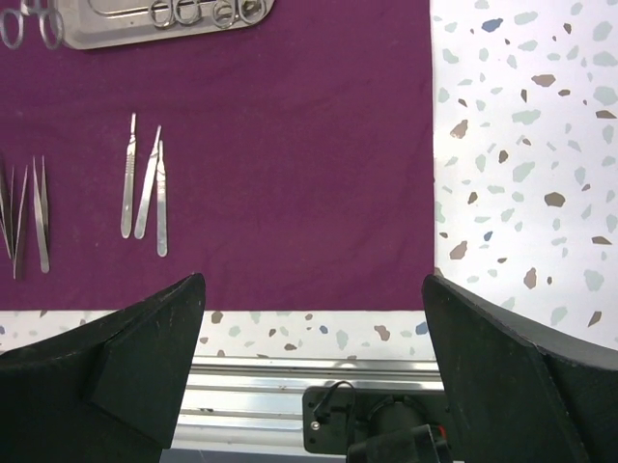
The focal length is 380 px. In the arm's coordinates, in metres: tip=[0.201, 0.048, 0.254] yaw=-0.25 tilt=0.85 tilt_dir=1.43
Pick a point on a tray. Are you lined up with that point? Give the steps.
Tray: at (95, 23)
Spot straight below the gripper: (347, 246)
Offset right in the picture ≈ -0.270 m
Offset up in the picture ≈ 0.241 m
Picture right, in the arm's axes = (cos(yaw), sin(yaw)) = (cos(-0.25), sin(-0.25)) = (0.969, -0.247)
Picture up, in the arm's axes = (-sin(yaw), cos(yaw)) = (0.247, 0.969)
Move = offset right × picture right + offset up × picture up = -0.270 × (0.969, -0.247) + 0.241 × (0.247, 0.969) = (-0.202, 0.300) m
Goal = tip + move = (0.201, 0.048) + (-0.202, 0.300) = (-0.001, 0.348) m
Length of the move = √((-0.202)² + 0.300²) = 0.362 m
Lined up (within 0.02 m)? 0.362 ≥ 0.02, so no
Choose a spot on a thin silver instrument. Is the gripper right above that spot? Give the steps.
Thin silver instrument: at (129, 168)
Spot straight below the gripper: (347, 246)
Offset right in the picture ≈ -0.237 m
Offset up in the picture ≈ 0.085 m
Picture right, in the arm's axes = (cos(yaw), sin(yaw)) = (cos(-0.25), sin(-0.25)) = (0.969, -0.247)
Picture up, in the arm's axes = (-sin(yaw), cos(yaw)) = (0.247, 0.969)
Move = offset right × picture right + offset up × picture up = -0.237 × (0.969, -0.247) + 0.085 × (0.247, 0.969) = (-0.209, 0.141) m
Goal = tip + move = (0.201, 0.048) + (-0.209, 0.141) = (-0.008, 0.189) m
Length of the move = √((-0.209)² + 0.141²) = 0.252 m
Lined up (within 0.02 m)? 0.252 ≥ 0.02, so no
